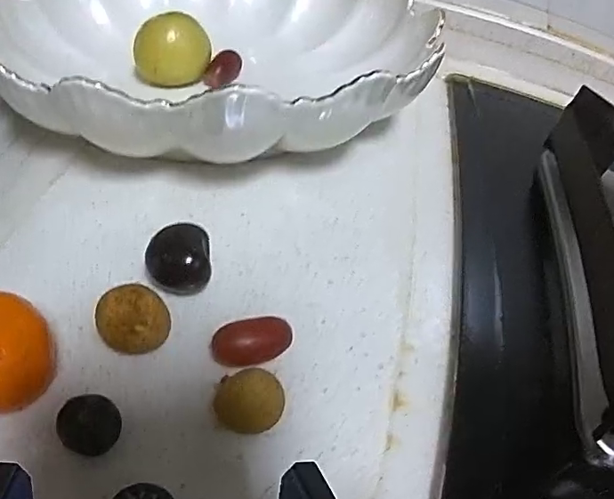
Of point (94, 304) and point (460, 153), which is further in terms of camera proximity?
point (460, 153)

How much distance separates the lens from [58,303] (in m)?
0.210

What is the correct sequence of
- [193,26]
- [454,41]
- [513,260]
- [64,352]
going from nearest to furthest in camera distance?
[64,352]
[513,260]
[193,26]
[454,41]

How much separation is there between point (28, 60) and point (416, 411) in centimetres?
30.0

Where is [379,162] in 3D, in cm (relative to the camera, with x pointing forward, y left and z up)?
(30.7, -4.2, 4.9)

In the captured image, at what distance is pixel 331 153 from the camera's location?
306 millimetres

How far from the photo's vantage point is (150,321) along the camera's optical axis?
188mm

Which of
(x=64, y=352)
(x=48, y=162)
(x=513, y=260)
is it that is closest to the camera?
(x=64, y=352)

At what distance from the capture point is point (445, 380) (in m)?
0.207

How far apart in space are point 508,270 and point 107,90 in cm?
19.5

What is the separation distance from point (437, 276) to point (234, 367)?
0.345ft

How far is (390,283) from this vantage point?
24.1cm

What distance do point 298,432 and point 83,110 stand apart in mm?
158

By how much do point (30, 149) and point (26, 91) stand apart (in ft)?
0.245

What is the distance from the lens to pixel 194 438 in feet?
0.579

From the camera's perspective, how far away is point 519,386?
0.205 metres

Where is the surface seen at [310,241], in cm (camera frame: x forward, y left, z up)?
(25.4, -0.2, 0.4)

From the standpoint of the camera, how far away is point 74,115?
224 mm

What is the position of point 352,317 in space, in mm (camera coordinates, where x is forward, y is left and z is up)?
(224, -19, -27)

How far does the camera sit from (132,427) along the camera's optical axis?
175 mm

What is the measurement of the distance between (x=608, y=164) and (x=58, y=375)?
306 mm

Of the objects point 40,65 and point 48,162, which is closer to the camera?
point 48,162

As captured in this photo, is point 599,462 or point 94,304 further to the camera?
point 94,304
